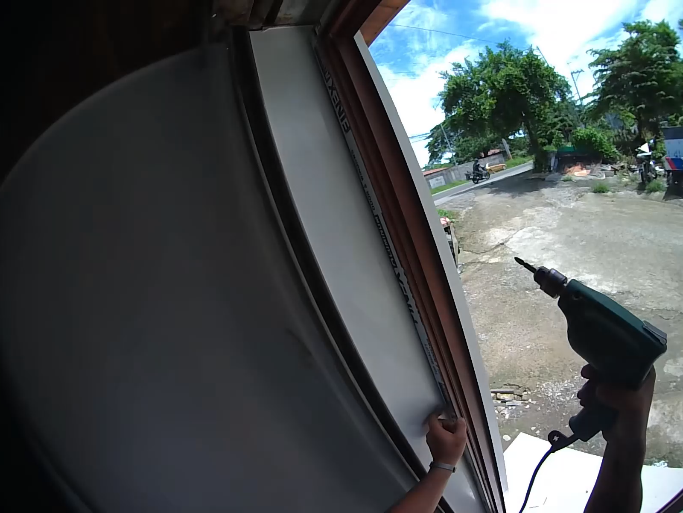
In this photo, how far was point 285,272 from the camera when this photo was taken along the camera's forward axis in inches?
14.90

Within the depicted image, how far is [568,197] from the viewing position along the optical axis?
4.97m

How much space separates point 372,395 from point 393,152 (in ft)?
1.32

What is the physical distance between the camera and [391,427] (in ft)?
1.29

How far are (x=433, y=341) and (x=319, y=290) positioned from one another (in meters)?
0.22

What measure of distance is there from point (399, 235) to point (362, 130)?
0.18m

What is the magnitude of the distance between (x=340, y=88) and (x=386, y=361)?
484 millimetres

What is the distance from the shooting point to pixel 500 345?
2.24 meters

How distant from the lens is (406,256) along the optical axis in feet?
1.37

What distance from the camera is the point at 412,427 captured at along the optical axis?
17.67 inches

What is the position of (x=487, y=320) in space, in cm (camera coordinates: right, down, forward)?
(172.3, 78.9, 275.4)

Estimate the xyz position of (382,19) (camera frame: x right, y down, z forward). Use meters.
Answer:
(0.102, -0.923, 0.709)

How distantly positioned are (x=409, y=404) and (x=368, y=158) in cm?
46.1

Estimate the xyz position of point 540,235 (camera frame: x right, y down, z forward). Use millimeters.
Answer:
(4008, -430, 4244)

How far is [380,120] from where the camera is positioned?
40.3 centimetres

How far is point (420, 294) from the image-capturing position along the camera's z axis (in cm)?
42.2

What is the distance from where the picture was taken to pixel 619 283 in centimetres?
178.1

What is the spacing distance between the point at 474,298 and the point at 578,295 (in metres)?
3.65
